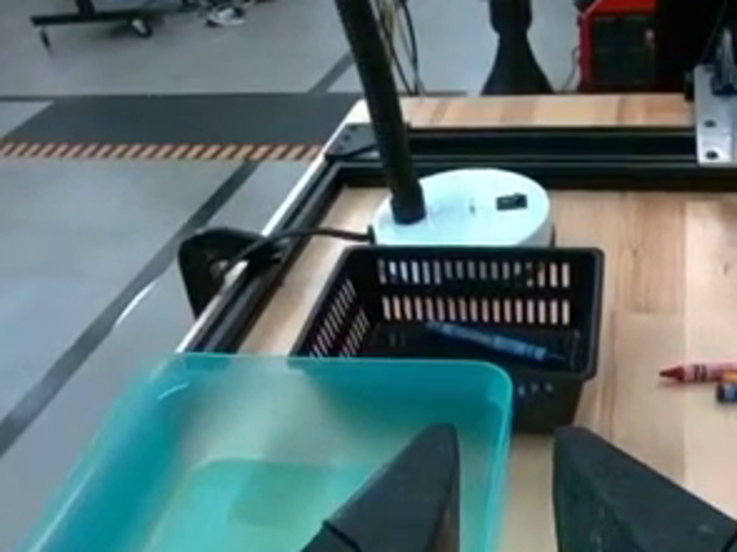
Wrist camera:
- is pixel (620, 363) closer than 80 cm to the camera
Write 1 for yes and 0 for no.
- 1
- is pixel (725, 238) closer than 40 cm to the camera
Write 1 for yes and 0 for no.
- 0
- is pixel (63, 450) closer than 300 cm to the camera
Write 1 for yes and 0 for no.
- 1
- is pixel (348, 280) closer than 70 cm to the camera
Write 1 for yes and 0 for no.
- 1
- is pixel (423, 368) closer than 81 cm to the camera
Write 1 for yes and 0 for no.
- 1
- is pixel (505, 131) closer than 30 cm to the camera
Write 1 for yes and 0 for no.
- 0
